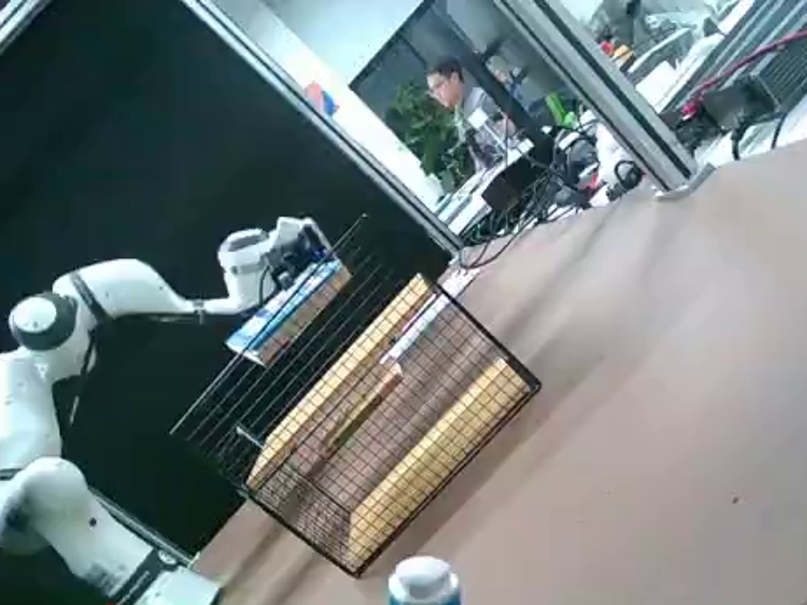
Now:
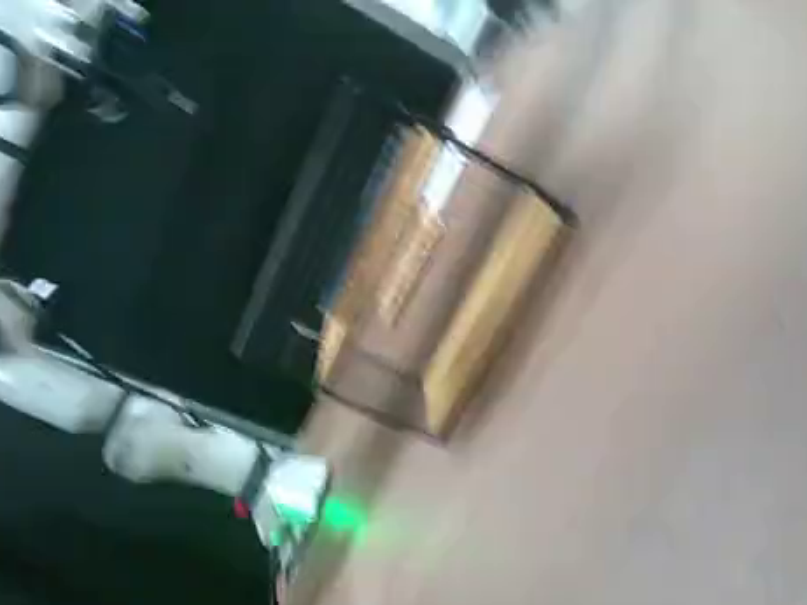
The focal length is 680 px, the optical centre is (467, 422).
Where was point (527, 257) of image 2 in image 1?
[484, 411]
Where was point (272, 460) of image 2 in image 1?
[163, 568]
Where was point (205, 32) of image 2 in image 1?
[224, 152]
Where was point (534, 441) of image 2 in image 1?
[457, 591]
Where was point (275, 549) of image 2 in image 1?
out of view
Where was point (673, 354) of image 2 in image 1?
[620, 523]
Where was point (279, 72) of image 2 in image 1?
[282, 203]
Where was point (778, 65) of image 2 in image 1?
[748, 287]
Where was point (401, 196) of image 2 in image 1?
[375, 327]
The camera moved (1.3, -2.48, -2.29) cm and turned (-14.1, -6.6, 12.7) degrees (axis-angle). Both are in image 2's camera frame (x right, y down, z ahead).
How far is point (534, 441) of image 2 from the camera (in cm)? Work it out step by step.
Match in image 1: (457, 591)
Lens distortion: small
Corrected for the turn = (457, 591) rotated by (14.1, 6.6, -12.7) degrees = (553, 412)
Shift in y = 412 − 441 = -29 px
Pixels from centre = 412 − 422 = -10 px
Depth = (focal length × move down − pixels from centre × move ahead) ÷ shift = (680 × (-2.48) − (-10) × (-2.29)) ÷ (-29) = (-1686.4 − 22.9) ÷ (-29) = -1709.3 ÷ (-29) = 58.9 cm
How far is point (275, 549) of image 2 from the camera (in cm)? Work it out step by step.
Match in image 1: out of view, so can't triangulate
Depth by eye ≈ 131.3 cm
